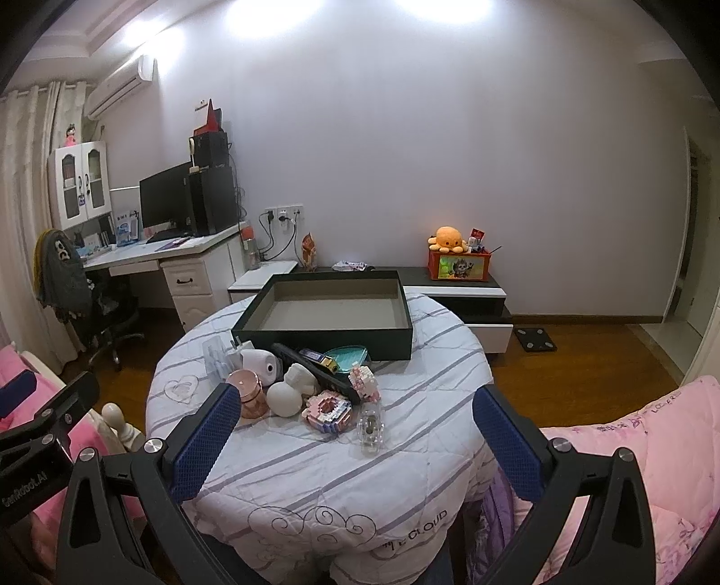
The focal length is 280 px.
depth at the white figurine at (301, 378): 13.0 in.
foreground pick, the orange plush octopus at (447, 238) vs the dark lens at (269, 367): The dark lens.
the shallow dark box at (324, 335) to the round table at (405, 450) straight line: 7.8 in.
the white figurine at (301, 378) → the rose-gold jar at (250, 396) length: 2.7 in.
